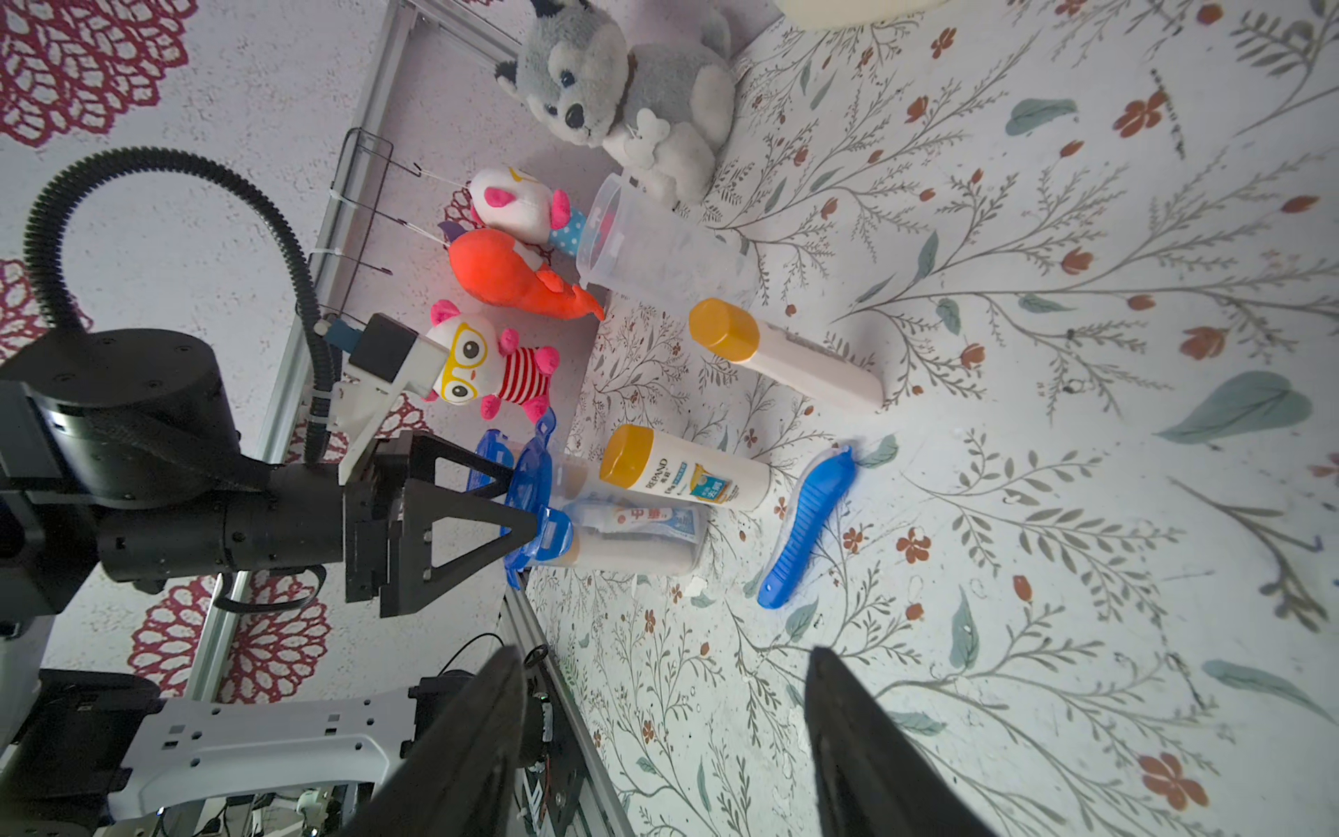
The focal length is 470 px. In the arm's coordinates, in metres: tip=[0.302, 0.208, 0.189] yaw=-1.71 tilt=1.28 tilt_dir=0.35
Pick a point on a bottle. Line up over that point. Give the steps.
Bottle: pixel (732, 335)
Spot straight below the gripper: (1062, 697)
Gap right in the picture ≈ -0.036 m
Gap up in the picture ≈ 0.134 m
Picture right, in the arm's axes = (cos(yaw), sin(yaw)) = (cos(-1.71), sin(-1.71)) = (-0.139, -0.990)
Picture up, in the arm's axes = (-sin(yaw), cos(yaw)) = (0.990, -0.139)
Move = gap right * picture right + gap up * picture up = -0.036 * (-0.139, -0.990) + 0.134 * (0.990, -0.139) = (0.138, 0.017) m
Goal = tip + move = (0.302, 0.208) + (0.138, 0.017) = (0.440, 0.225) m
Distance to move = sqrt(0.138^2 + 0.017^2) = 0.139 m
Lined up before moving (within 0.02 m)? 0.139 >= 0.02, so no
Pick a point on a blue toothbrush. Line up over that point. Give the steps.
Blue toothbrush: pixel (830, 475)
Spot straight below the gripper: (1062, 697)
Gap right in the picture ≈ -0.070 m
Gap up in the picture ≈ 0.106 m
Picture right, in the arm's axes = (cos(yaw), sin(yaw)) = (cos(-1.71), sin(-1.71)) = (-0.139, -0.990)
Picture up, in the arm's axes = (-sin(yaw), cos(yaw)) = (0.990, -0.139)
Move = gap right * picture right + gap up * picture up = -0.070 * (-0.139, -0.990) + 0.106 * (0.990, -0.139) = (0.115, 0.055) m
Goal = tip + move = (0.302, 0.208) + (0.115, 0.055) = (0.417, 0.263) m
Distance to move = sqrt(0.115^2 + 0.055^2) = 0.127 m
Lined up before moving (within 0.02 m)? 0.127 >= 0.02, so no
